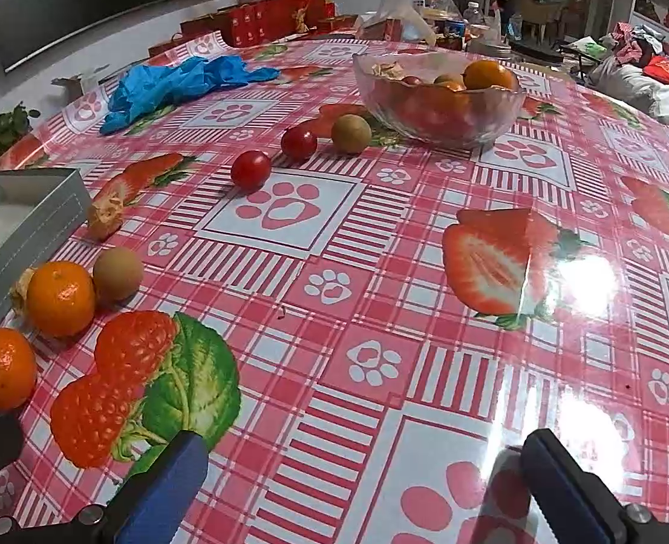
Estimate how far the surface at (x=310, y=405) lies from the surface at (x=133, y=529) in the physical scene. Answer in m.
0.072m
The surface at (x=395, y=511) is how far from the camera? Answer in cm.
9.1cm
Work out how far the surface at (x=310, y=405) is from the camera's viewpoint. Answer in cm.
11.8cm
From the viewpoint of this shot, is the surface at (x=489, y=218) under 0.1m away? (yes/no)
no
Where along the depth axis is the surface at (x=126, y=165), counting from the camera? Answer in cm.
26.9cm
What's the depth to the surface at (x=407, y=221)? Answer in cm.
18.3cm
